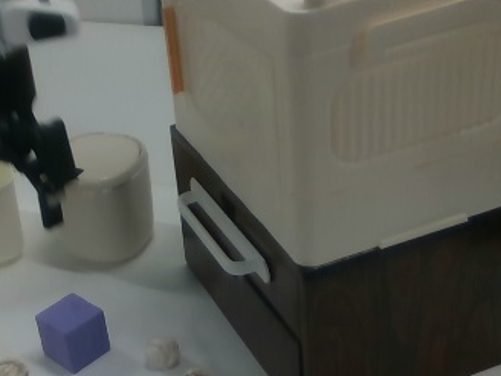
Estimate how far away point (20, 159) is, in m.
0.836
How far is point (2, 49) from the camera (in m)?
0.804
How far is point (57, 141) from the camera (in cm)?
82.0
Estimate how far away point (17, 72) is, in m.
0.813
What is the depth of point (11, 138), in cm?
83.9
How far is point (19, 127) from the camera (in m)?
0.827
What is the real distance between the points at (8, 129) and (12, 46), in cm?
7.4
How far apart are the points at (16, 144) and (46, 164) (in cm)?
4.0
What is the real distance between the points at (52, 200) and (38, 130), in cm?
7.2
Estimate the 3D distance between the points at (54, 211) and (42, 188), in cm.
2.6
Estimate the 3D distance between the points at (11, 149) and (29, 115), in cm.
3.5
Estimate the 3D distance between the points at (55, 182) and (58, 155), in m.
0.024
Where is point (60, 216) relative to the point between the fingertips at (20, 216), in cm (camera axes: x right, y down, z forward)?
4.2, 0.1, -3.9
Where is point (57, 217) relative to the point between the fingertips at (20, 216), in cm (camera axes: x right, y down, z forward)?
3.9, 0.2, -4.2
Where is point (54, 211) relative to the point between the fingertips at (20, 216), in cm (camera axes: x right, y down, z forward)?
3.6, -0.3, -4.7
